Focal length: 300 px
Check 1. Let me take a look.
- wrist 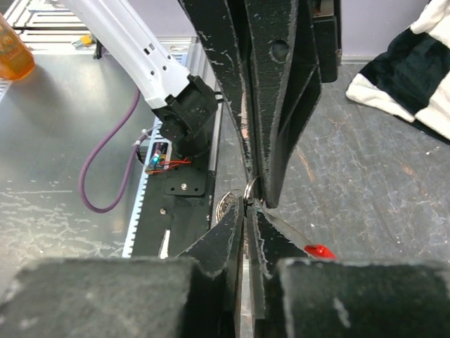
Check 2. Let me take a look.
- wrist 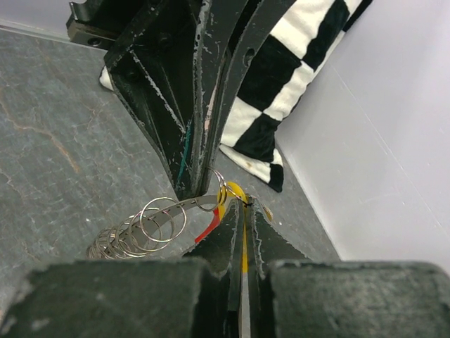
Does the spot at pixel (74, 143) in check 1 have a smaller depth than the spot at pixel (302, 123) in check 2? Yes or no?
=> yes
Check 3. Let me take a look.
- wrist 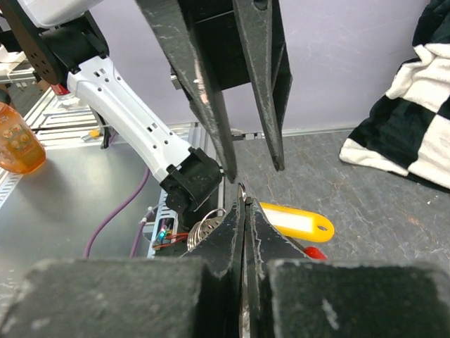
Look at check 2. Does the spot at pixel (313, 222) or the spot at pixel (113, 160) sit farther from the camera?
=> the spot at pixel (313, 222)
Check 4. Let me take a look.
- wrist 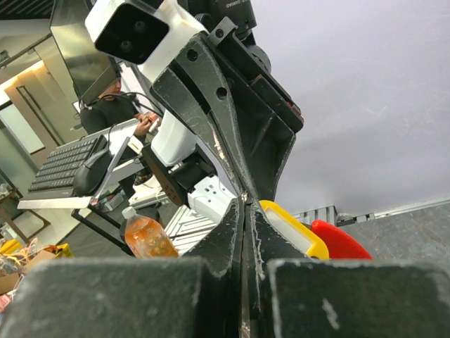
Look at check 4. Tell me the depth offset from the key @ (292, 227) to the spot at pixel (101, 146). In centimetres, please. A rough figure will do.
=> 48 cm
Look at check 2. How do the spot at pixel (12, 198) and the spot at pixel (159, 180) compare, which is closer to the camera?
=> the spot at pixel (12, 198)
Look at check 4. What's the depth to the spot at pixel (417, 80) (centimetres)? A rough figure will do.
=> 58 cm
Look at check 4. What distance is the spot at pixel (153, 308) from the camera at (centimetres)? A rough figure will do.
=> 3 cm
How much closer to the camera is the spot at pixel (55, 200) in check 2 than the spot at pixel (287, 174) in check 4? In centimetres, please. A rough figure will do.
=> 32 cm
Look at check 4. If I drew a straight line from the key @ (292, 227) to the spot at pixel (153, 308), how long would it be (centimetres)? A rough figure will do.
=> 13 cm
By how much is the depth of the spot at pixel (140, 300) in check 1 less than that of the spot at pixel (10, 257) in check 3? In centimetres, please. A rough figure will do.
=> 53 cm
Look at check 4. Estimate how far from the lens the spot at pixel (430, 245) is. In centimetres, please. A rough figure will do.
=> 52 cm
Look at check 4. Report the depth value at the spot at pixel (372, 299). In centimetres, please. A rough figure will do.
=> 3 cm
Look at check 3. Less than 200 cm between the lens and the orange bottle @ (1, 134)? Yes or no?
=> yes
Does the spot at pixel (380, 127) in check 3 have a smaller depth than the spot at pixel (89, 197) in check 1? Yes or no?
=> no
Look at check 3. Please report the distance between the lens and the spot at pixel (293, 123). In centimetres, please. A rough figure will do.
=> 78 cm
